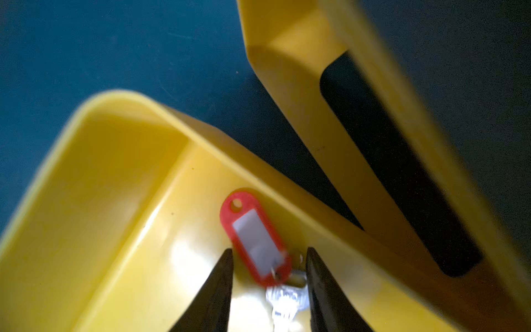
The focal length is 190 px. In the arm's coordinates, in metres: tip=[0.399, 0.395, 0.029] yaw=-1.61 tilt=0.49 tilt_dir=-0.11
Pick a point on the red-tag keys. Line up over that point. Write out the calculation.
Red-tag keys: pixel (256, 238)
Going straight down, the gripper lands at: (266, 263)
Gap right in the picture ~ -0.005 m
Gap up in the picture ~ 0.012 m
Picture right, in the arm's axes = (cos(yaw), sin(yaw)) = (cos(-1.61), sin(-1.61)) = (-0.039, -0.999)
Picture up, in the arm's axes = (-sin(yaw), cos(yaw)) = (0.999, -0.039)
Move = gap right * picture right + gap up * picture up = -0.005 * (-0.039, -0.999) + 0.012 * (0.999, -0.039) = (0.012, 0.005) m
New position = tip + move = (0.399, 0.395) + (0.012, 0.005) = (0.411, 0.400) m
Length of the move = sqrt(0.012**2 + 0.005**2) = 0.013 m
Lined up before the move (within 0.02 m)? 0.013 < 0.02, so yes
